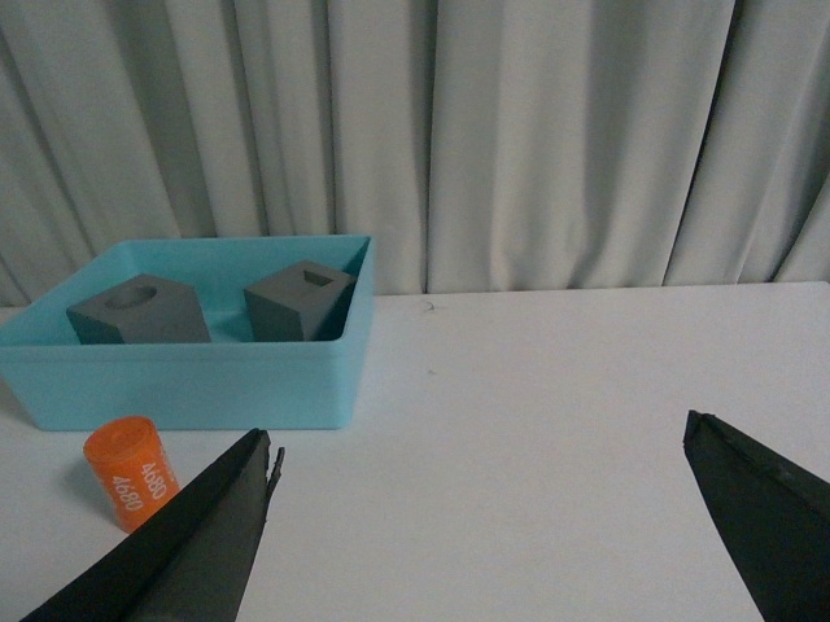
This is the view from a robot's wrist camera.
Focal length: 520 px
For pointing straight at the cylinder at (131, 469), is the needed shift up or down in the camera frame? -> down
Tell me how far into the scene the cylinder at (131, 469) sits, measured from the camera. (Unit: centimeters) -> 35.6 centimeters
Looking down from my wrist, is the cylinder at (131, 469) off to my left? -> yes
